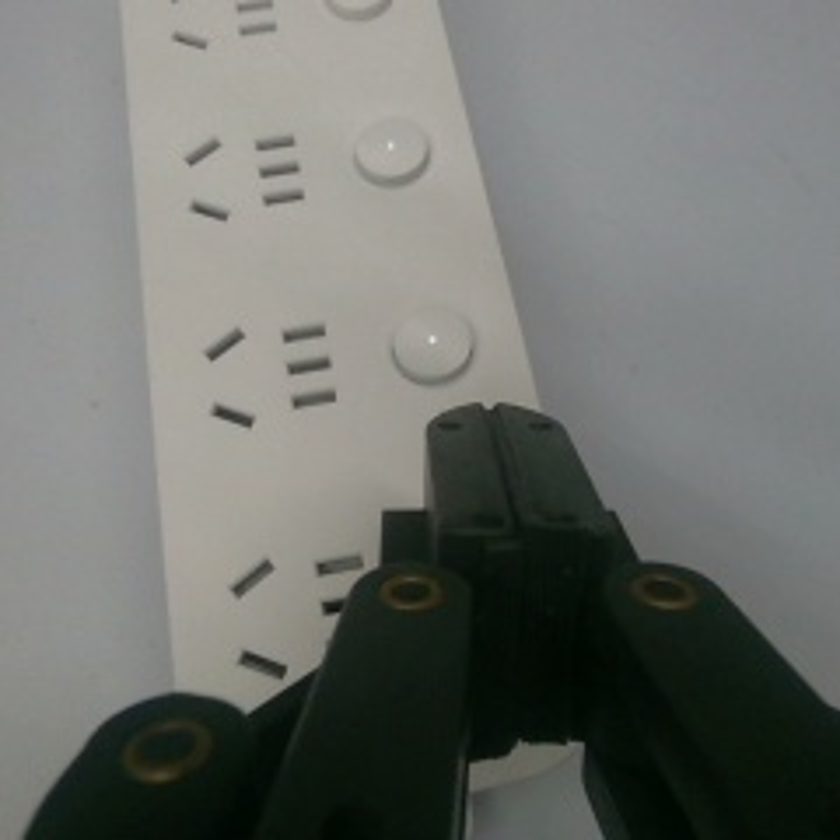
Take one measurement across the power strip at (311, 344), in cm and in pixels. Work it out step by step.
True size ≈ 6.6 cm
Endpoints: (147, 358), (520, 328)
Apparent size = √((520 − 147)² + (358 − 328)²) = 374 px
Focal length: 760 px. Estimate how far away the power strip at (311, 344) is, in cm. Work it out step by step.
Distance = focal length × true size ÷ apparent size = 760 × 6.6 ÷ 374 = 13.4 cm
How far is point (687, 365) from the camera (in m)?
0.17
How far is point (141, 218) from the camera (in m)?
0.14
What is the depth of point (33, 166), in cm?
18.3
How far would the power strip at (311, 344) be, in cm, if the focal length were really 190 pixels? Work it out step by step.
Distance = focal length × true size ÷ apparent size = 190 × 6.6 ÷ 374 = 3.4 cm
